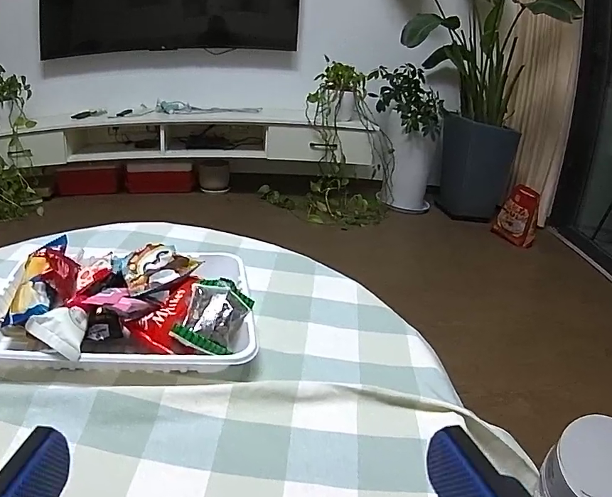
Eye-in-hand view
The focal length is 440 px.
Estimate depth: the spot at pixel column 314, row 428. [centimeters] around 28.4 cm
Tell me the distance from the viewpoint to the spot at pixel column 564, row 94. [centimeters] around 184.8 cm
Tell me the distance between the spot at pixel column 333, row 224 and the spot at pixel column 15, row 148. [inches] around 57.3 in
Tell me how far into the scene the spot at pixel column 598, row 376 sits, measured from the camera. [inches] around 45.2 in
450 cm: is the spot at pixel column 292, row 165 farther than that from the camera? no
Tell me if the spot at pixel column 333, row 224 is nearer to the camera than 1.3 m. no
